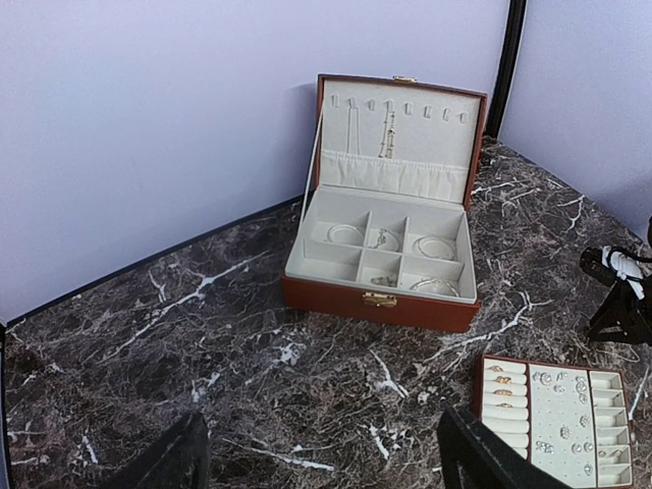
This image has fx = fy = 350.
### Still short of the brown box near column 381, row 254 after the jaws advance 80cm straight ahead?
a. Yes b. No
b.

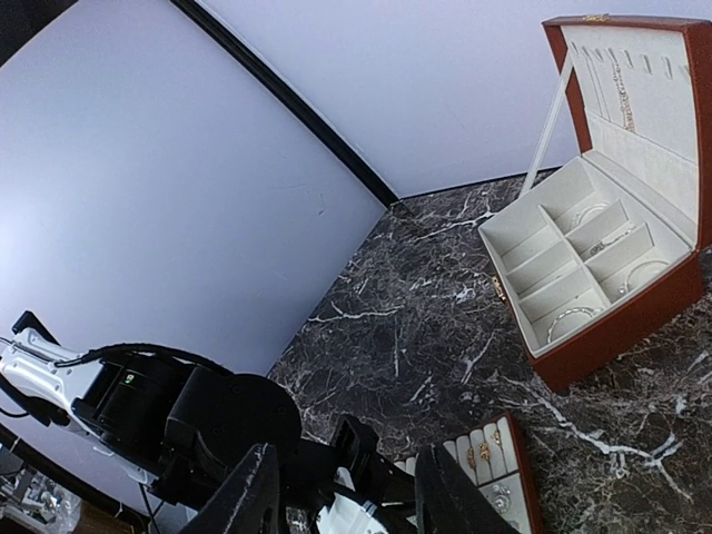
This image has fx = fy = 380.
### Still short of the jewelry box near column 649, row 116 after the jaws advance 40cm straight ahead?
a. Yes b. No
b.

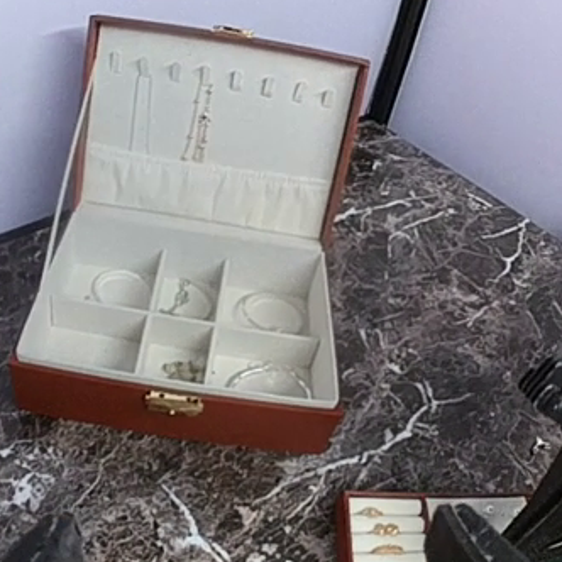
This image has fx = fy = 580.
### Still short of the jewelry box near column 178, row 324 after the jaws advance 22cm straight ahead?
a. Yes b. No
a.

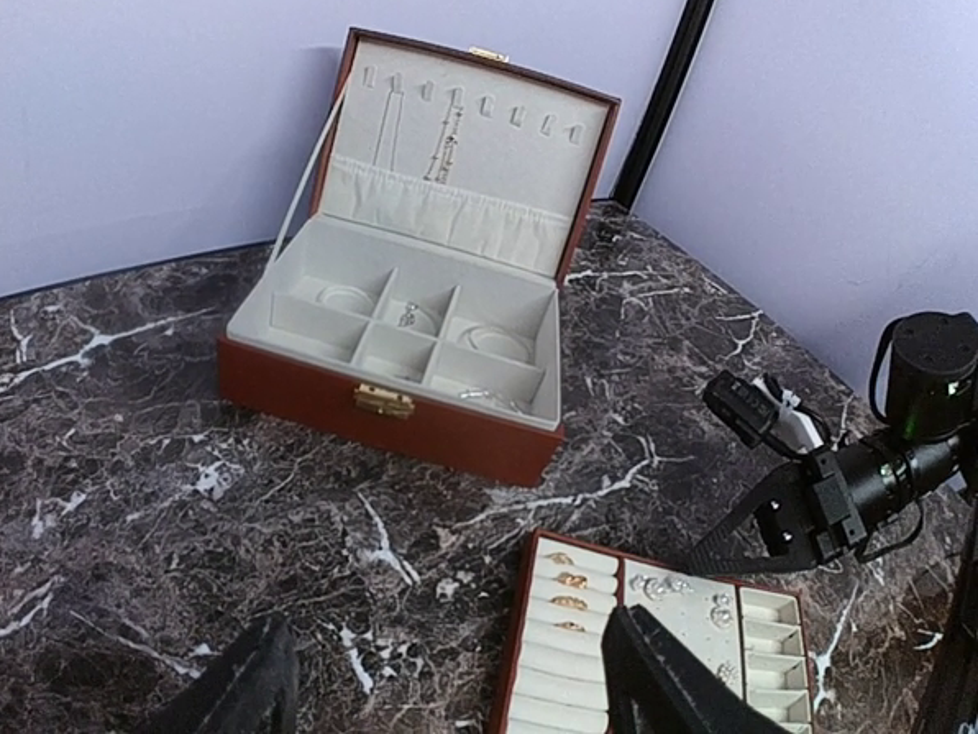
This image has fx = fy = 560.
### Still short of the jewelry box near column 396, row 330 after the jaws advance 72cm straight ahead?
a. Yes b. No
b.

